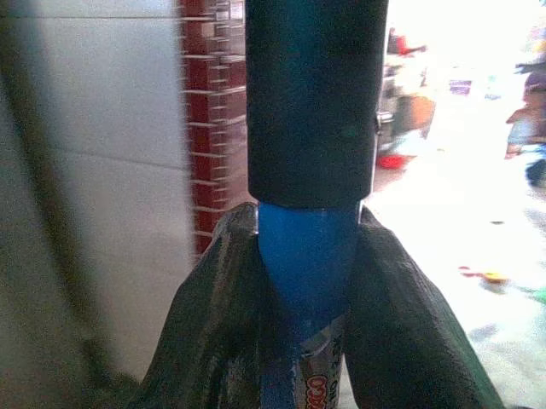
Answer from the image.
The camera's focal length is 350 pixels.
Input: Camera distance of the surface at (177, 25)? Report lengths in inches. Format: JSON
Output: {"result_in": 20.2}
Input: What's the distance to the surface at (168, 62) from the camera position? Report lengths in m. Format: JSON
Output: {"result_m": 0.543}
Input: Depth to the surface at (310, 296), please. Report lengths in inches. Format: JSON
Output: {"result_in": 2.7}
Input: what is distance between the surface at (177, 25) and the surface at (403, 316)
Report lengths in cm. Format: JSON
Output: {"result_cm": 55.8}
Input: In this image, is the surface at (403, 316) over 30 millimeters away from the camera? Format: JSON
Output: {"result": true}
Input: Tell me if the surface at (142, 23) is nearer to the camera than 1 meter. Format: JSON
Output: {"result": true}
